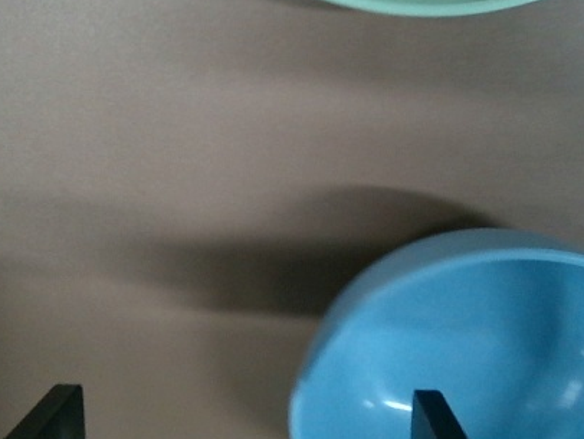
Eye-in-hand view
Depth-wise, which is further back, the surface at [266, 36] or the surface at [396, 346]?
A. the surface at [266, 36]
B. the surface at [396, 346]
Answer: B
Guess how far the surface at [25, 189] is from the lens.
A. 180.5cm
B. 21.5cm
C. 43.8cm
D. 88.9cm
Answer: B
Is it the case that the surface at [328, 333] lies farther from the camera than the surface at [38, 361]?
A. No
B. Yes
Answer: A
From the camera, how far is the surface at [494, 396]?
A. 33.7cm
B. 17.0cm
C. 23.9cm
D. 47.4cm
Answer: C
